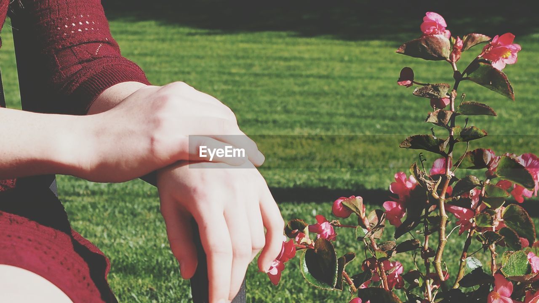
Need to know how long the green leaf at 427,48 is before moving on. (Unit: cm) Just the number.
5.9

